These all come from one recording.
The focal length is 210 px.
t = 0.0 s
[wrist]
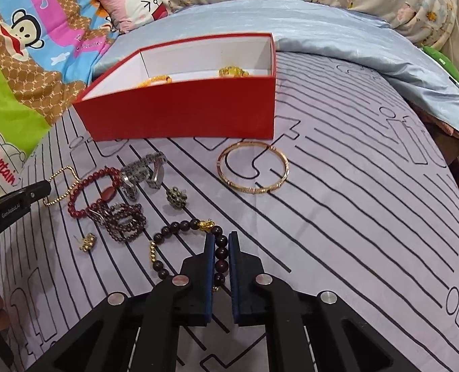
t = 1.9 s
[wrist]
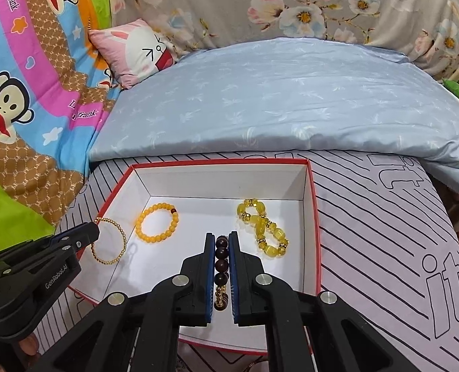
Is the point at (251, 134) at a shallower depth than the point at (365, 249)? nope
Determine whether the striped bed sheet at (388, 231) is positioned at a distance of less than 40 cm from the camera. yep
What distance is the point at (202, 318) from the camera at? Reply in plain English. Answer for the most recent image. That's 5.9 cm.
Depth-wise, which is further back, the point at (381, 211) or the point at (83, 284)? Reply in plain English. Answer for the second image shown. My answer is the point at (381, 211).
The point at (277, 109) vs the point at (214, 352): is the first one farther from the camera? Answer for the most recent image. yep
